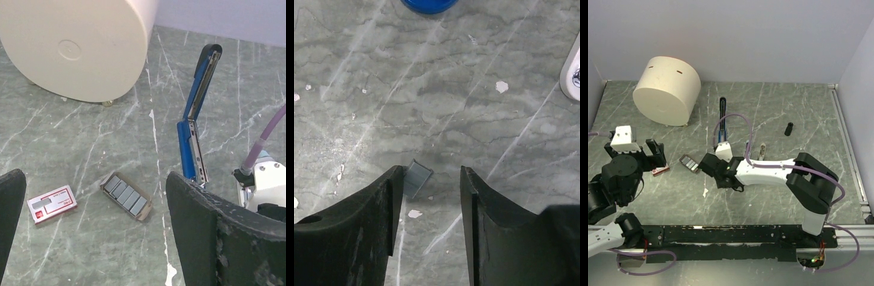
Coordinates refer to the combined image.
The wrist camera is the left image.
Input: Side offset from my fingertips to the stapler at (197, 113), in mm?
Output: right: 181
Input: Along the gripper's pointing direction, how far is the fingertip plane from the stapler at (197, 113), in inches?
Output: 11.0
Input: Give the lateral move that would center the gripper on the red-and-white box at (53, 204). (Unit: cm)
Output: left: 7.4
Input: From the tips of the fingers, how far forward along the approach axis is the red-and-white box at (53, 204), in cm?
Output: 9.5
